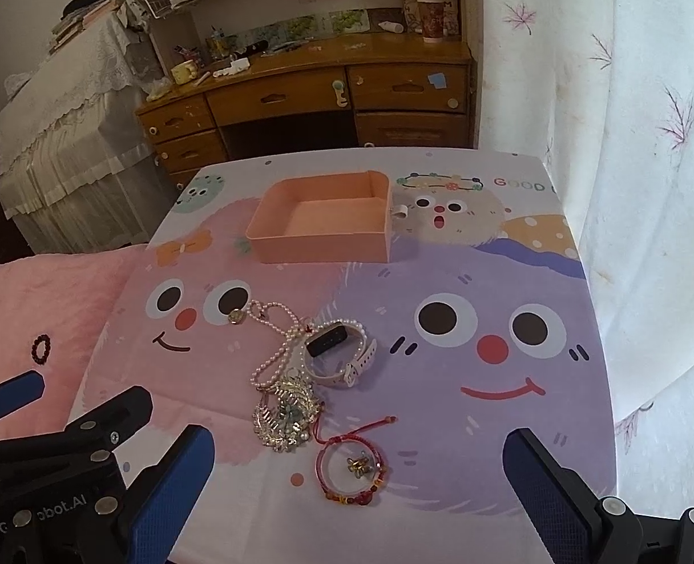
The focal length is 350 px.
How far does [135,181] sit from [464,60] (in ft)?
4.343

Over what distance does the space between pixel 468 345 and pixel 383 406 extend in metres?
0.107

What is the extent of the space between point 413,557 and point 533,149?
692 millimetres

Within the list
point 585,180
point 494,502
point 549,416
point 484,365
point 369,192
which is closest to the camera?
point 494,502

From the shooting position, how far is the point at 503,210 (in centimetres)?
45.5

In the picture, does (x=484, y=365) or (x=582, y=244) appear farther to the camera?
(x=582, y=244)

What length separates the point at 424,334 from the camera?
0.352 m

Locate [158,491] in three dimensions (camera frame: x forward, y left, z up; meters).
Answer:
(0.066, 0.048, -0.050)

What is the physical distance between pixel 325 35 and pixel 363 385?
4.716 feet

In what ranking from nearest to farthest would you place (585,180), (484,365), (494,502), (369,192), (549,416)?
(494,502)
(549,416)
(484,365)
(585,180)
(369,192)

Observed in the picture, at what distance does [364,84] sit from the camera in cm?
92.0

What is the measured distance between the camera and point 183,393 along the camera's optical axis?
1.165 feet

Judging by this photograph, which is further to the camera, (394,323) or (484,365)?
(394,323)

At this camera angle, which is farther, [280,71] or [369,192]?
[280,71]

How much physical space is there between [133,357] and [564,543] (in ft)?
1.601

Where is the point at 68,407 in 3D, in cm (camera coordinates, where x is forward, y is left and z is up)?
(53.6, 60.3, -23.7)

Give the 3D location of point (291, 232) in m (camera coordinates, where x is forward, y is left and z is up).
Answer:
(0.486, 0.077, 0.070)

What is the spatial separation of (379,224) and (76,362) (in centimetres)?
71.0

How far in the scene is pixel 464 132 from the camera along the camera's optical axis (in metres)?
0.964

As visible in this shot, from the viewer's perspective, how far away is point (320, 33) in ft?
4.001

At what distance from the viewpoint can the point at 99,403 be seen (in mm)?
365

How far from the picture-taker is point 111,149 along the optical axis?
1.131m

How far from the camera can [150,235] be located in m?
1.448
